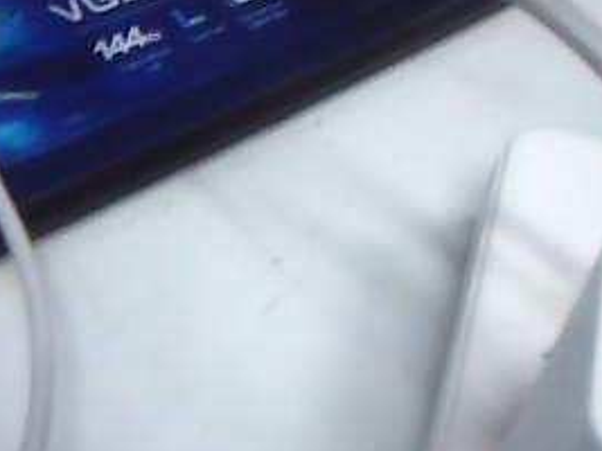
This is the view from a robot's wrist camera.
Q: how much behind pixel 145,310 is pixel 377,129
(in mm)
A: ~44 mm
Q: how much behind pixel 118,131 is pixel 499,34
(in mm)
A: ~56 mm
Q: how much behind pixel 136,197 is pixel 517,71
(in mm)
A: ~45 mm
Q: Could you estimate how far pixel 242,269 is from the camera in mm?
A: ~218 mm
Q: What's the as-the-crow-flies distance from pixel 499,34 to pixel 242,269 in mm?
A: ~112 mm
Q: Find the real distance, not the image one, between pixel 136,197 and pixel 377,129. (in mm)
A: ~61 mm
